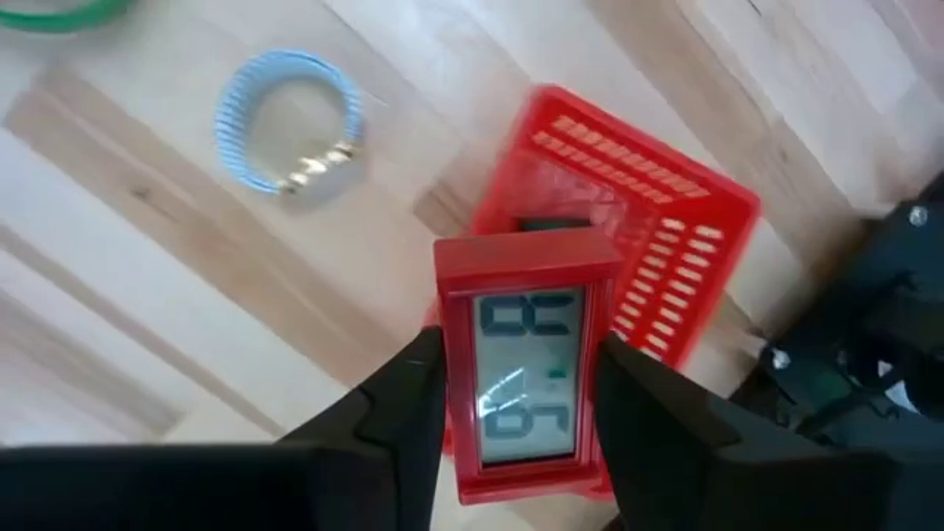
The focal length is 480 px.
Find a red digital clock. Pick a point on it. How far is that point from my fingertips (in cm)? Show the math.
Where the fingertips would meet: at (518, 348), depth ≈ 10.9 cm
Red digital clock: at (525, 282), depth ≈ 8.7 cm
Forward = object depth − fingertip depth = 8.7 − 10.9 = -2.2 cm
Right of the fingertips ≈ -0.1 cm
Down from the fingertips ≈ -1.6 cm
Distance = √(forward² + right² + down²) = √((-2.2)² + (-0.1)² + (-1.6)²) = 2.7 cm
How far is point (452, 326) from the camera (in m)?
0.092
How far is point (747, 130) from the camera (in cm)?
25.6
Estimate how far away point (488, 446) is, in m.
0.103
